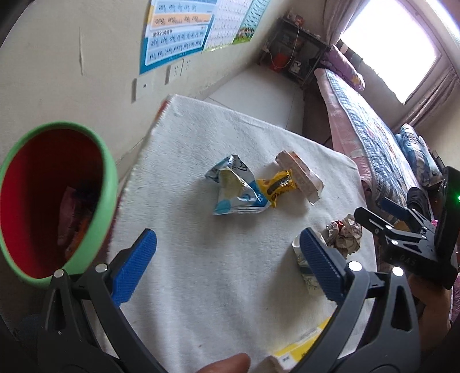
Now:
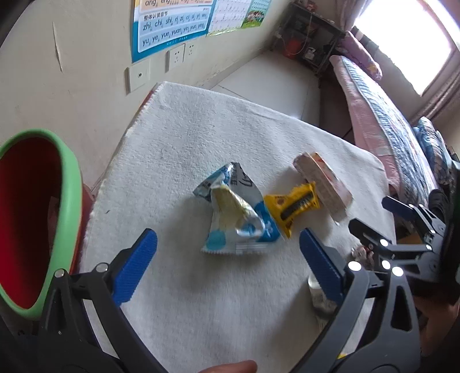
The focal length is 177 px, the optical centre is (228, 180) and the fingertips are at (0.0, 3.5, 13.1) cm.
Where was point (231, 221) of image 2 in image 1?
[234, 192]
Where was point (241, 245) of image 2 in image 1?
[241, 208]
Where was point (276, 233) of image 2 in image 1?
[265, 200]
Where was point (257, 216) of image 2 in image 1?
[251, 188]
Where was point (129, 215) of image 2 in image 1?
[158, 190]
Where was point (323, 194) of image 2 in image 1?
[299, 180]
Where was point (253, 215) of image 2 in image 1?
[249, 188]
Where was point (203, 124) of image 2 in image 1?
[208, 129]
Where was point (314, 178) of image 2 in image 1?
[291, 168]
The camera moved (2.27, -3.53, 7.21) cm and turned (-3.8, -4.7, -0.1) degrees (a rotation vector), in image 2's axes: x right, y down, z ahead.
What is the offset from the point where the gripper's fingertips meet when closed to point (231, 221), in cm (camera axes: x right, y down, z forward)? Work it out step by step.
Match in image 1: (234, 192)
Lens distortion: small
Without the rotation = (234, 192) rotated by (3.8, 4.7, 0.1) degrees = (249, 180)
Disparity in y = 180 - 221 = -41 px
Pixels from centre = 180 - 180 = 0 px
Depth = (focal length × move down - pixels from centre × move ahead) / disparity = (177 × (-3.53) - 0 × 7.21) / (-41) = (-624.81 - 0) / (-41) = -624.81 / (-41) = 15.2 cm
Right of the camera = (x - centre x) × depth / focal length = (231 - 228) × 15.2 / 177 = 0.3 cm
Down from the camera = (y - centre y) × depth / focal length = (221 - 180) × 15.2 / 177 = 3.5 cm
Offset = (right, down, depth) - fingertips = (0.3, 3.5, 15.2) - (0.0, 3.5, 13.1) = (0.3, 0.0, 2.1) cm
Between the fingers? no
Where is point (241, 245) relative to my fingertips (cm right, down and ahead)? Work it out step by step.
Match in image 1: (241, 208)
Lens distortion: small
Without the rotation = (241, 208) rotated by (3.8, 4.7, 0.1) degrees = (256, 196)
Disparity in y = 196 - 245 = -49 px
Pixels from centre = 196 - 180 = 16 px
Depth = (focal length × move down - pixels from centre × move ahead) / disparity = (177 × (-3.53) - 16 × 7.21) / (-49) = (-624.81 - 115.36) / (-49) = -740.17 / (-49) = 15.1 cm
Right of the camera ≈ 1.2 cm
Down from the camera ≈ 5.9 cm
Offset = (right, down, depth) - fingertips = (1.2, 5.9, 15.1) - (0.0, 3.5, 13.1) = (1.2, 2.4, 2.0) cm
Between the fingers? no
